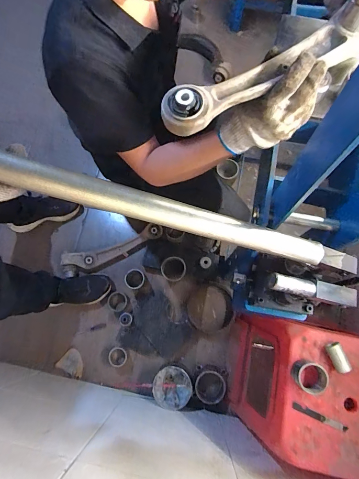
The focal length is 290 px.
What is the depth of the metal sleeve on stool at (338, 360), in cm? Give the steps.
Edges: (330, 342), (346, 373)
True span across the view ≈ 7.3 cm
Span in the image = sqrt((346 - 330)^2 + (373 - 342)^2) = 35 px
Depth = focal length * true span / span in the image = 290 * 7.3 / 35 = 60.5 cm
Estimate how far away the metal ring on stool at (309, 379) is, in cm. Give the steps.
Edges: (291, 376), (328, 376)
True span across the view ≈ 7.6 cm
Span in the image = 328 - 291 = 37 px
Depth = focal length * true span / span in the image = 290 * 7.6 / 37 = 59.6 cm
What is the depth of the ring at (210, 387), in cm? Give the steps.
Edges: (210, 369), (210, 405)
True span across the view ≈ 11.8 cm
Span in the image = 405 - 369 = 36 px
Depth = focal length * true span / span in the image = 290 * 11.8 / 36 = 95.1 cm
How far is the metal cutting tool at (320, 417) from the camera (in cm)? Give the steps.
Edges: (292, 404), (347, 431)
True span across the view ≈ 12.7 cm
Span in the image = sqrt((347 - 292)^2 + (431 - 404)^2) = 61 px
Depth = focal length * true span / span in the image = 290 * 12.7 / 61 = 60.4 cm
